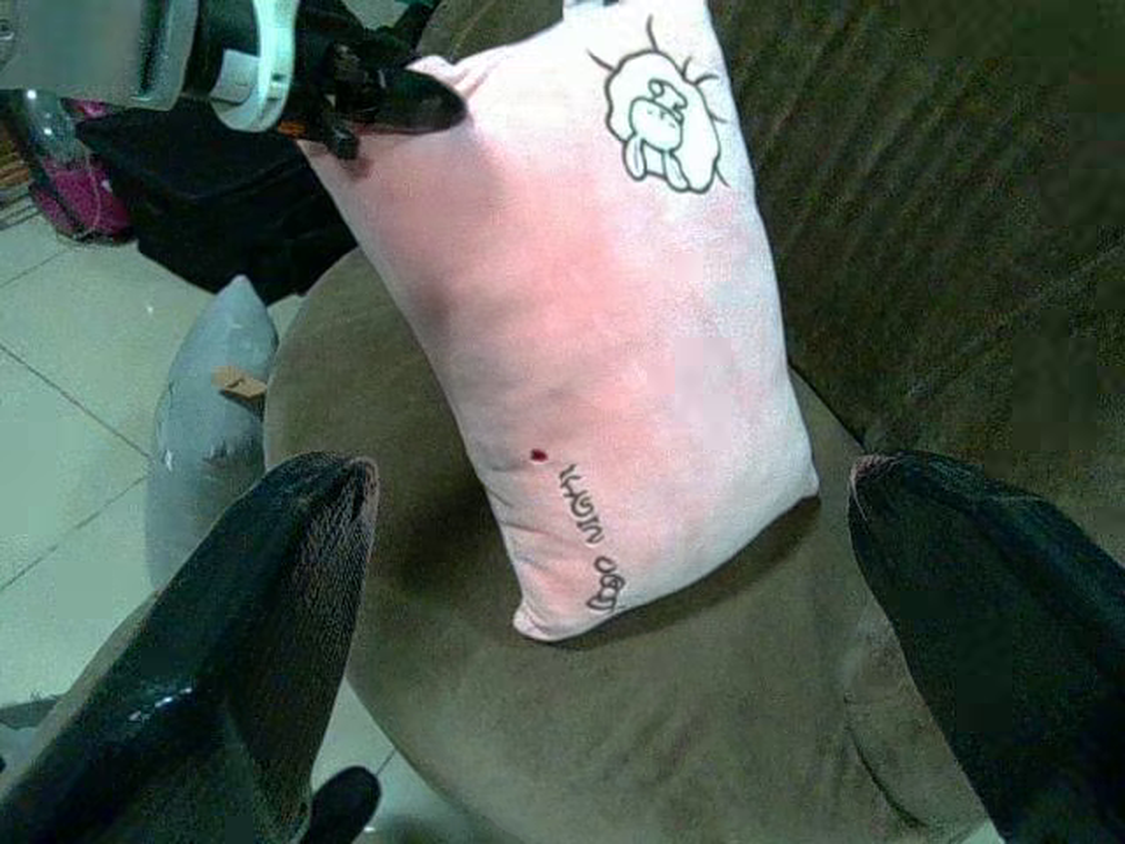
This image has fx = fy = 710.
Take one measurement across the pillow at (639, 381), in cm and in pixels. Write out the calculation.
Physical span ≈ 35.8 cm
Edge pixels: (494, 49), (719, 564)
Apparent span = √((719 − 494)² + (564 − 49)²) = 562 px
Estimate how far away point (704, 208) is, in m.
0.437
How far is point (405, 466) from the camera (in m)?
0.585
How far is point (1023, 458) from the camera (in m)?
0.435
